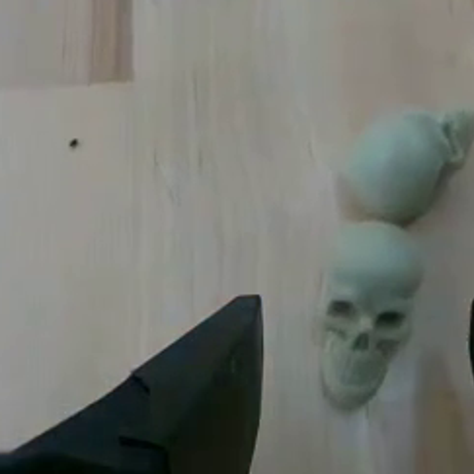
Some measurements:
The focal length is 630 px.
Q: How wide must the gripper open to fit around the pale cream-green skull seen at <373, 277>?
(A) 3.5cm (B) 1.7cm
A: (B)
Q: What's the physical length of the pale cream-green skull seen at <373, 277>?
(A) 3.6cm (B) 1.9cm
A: (A)
